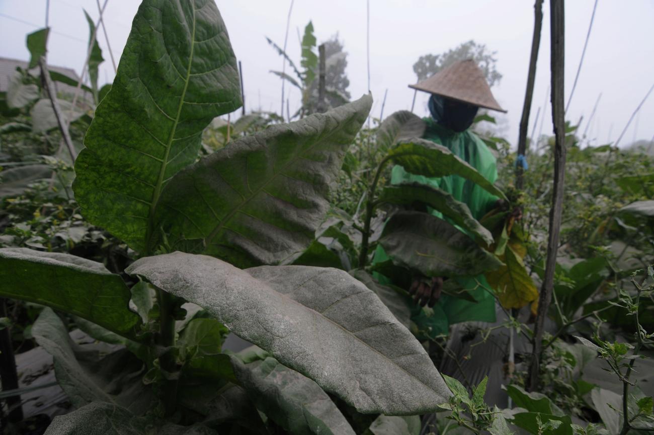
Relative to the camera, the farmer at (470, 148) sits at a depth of 170.3 centimeters.
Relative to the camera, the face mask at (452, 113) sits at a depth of 158.1 centimeters.
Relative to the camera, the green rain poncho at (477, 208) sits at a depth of 165.0 centimeters.
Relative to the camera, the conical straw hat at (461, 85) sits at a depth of 155.2 centimeters.
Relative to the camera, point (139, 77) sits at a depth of 70.7 centimeters.
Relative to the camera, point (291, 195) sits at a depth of 85.8 centimeters.
